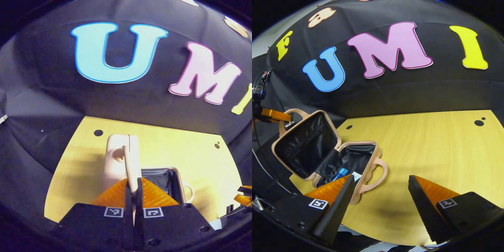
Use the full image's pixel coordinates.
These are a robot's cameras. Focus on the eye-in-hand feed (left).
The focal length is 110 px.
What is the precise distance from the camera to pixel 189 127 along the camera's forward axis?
0.667 meters

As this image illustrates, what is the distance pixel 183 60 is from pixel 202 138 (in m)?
0.648

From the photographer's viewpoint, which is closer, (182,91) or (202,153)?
(182,91)

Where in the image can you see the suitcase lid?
(131, 159)

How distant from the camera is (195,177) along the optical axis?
451 millimetres

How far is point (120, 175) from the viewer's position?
20.0 cm

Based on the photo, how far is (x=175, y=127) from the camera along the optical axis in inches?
27.05

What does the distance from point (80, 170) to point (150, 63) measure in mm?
585

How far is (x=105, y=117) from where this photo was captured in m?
0.716

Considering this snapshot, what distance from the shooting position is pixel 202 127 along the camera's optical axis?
63.5 cm

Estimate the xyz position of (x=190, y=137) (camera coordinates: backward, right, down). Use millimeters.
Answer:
(-692, 456, 90)

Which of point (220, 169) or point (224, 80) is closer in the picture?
point (224, 80)

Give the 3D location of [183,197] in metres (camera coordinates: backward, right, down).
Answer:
(-0.292, 0.205, 0.298)

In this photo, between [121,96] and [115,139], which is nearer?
[115,139]

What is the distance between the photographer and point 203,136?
0.704 meters

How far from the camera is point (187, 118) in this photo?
584 millimetres

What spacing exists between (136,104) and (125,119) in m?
0.165

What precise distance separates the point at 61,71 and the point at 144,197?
1.791ft
